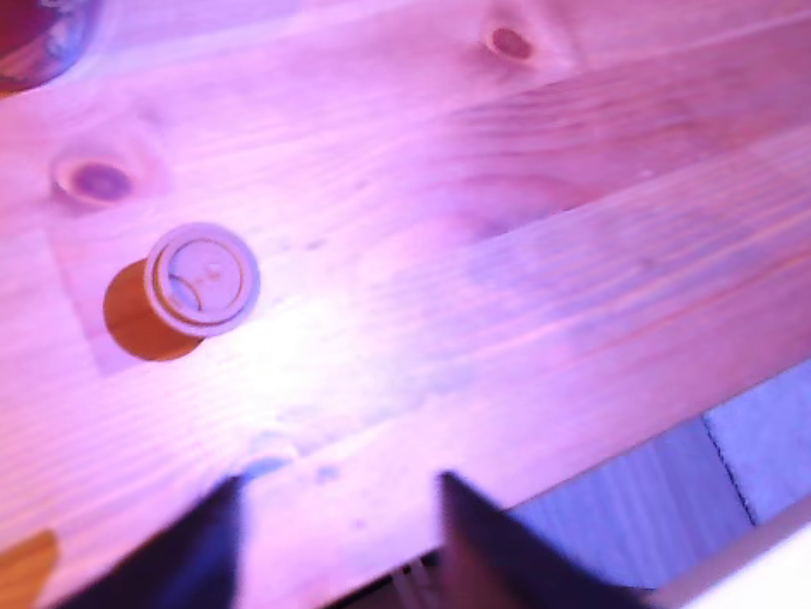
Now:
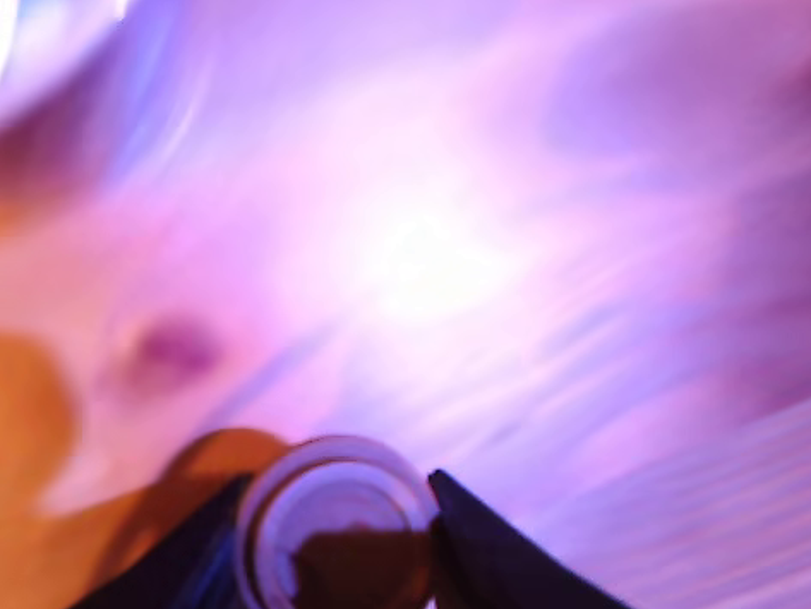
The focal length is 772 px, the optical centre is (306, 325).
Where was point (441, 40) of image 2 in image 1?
out of view
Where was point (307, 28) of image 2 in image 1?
out of view
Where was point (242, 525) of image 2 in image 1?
on the gripper
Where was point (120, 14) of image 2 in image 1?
out of view
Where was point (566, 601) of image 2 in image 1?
on the gripper
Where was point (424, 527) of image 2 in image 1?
on the gripper
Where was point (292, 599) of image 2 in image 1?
moved
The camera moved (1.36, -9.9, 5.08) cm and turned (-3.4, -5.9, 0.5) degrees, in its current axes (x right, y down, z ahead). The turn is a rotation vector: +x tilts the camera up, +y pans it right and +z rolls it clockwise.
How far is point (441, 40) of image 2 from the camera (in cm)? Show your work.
In image 1: out of view, so can't triangulate
Depth ~ 21.2 cm
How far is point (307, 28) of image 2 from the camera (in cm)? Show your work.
In image 1: out of view, so can't triangulate
Depth ~ 20.4 cm
